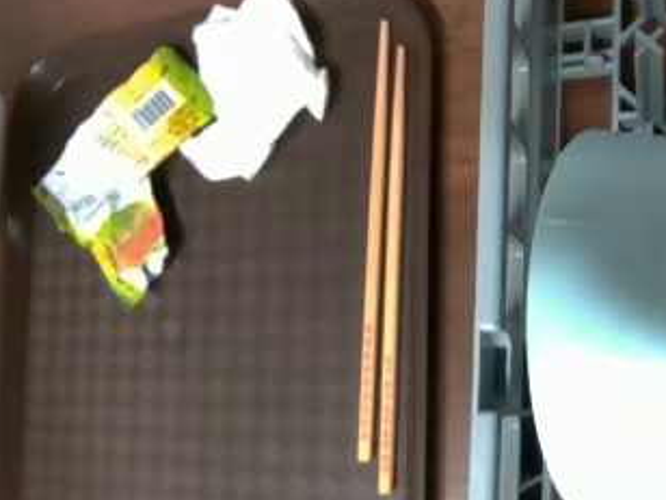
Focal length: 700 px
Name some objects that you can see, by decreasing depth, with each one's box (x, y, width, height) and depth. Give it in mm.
yellow snack wrapper: [35, 48, 179, 257]; 434 mm
wooden chopstick: [378, 45, 29, 451]; 372 mm

